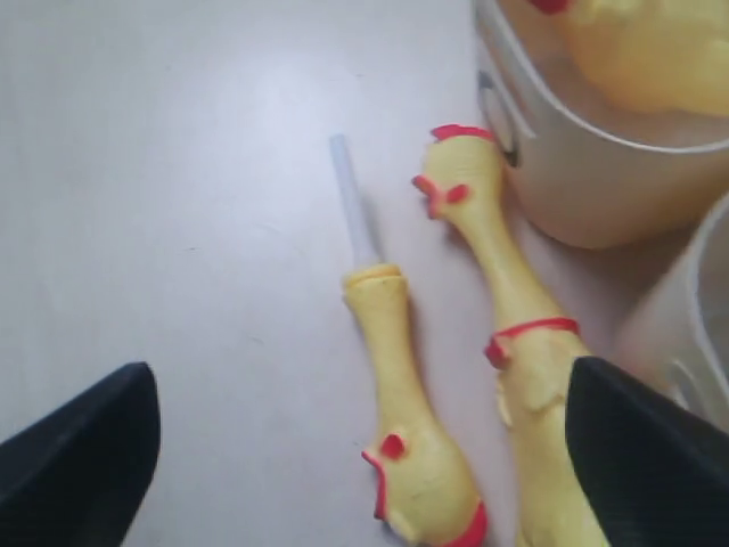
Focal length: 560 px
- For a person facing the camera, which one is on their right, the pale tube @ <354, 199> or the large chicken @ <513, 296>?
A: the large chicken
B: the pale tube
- B
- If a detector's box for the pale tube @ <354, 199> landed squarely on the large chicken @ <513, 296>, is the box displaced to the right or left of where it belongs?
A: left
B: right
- B
